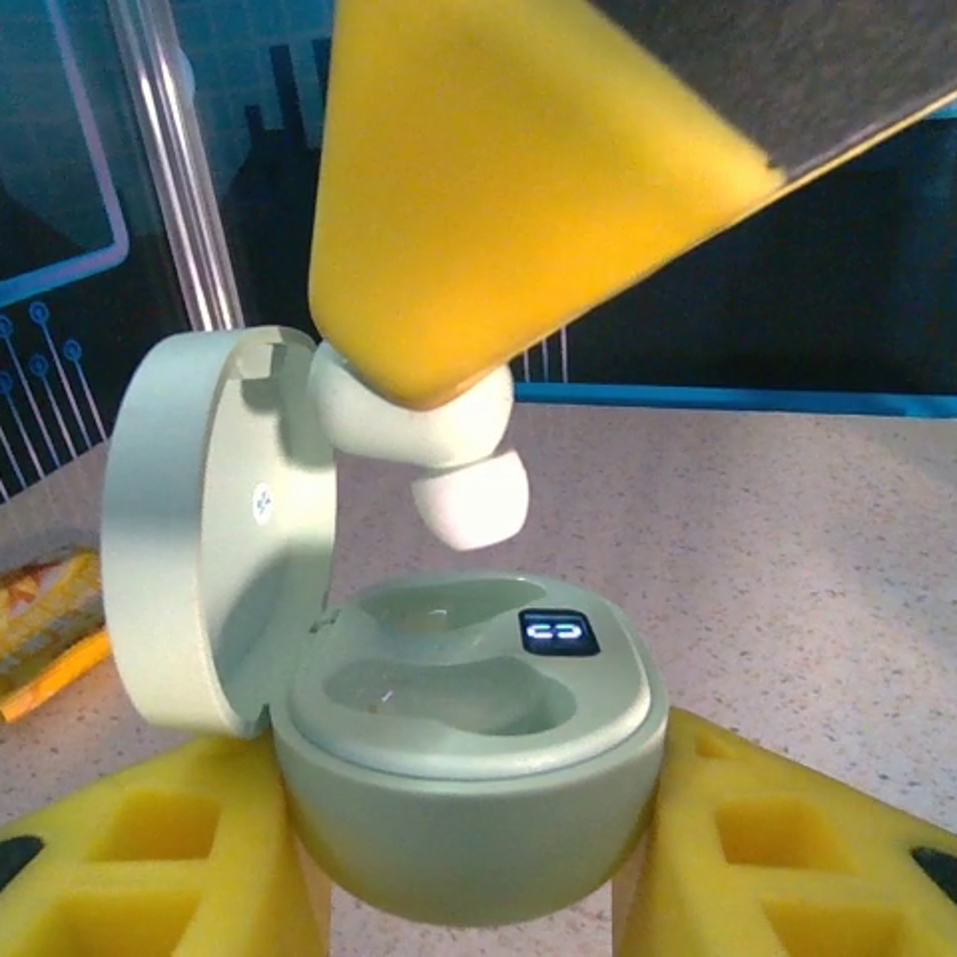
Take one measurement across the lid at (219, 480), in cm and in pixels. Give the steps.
Real size ≈ 3.5 cm
Edges: (219, 333), (219, 732)
Apparent size = 732 − 333 = 399 px
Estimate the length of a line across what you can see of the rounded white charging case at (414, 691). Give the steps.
Real size ≈ 5.7 cm
Edges: (114, 431), (615, 866)
Apparent size = √((615 − 114)² + (866 − 431)²) = 663 px
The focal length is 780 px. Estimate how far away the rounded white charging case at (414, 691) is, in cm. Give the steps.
Distance = focal length × real size / apparent size = 780 × 5.7 / 663 = 6.7 cm
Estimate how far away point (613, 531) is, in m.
0.477
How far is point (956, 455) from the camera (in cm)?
51.2
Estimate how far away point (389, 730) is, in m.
0.065
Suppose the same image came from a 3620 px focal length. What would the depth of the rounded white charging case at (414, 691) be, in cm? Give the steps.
Distance = focal length × real size / apparent size = 3620 × 5.7 / 663 = 31.1 cm
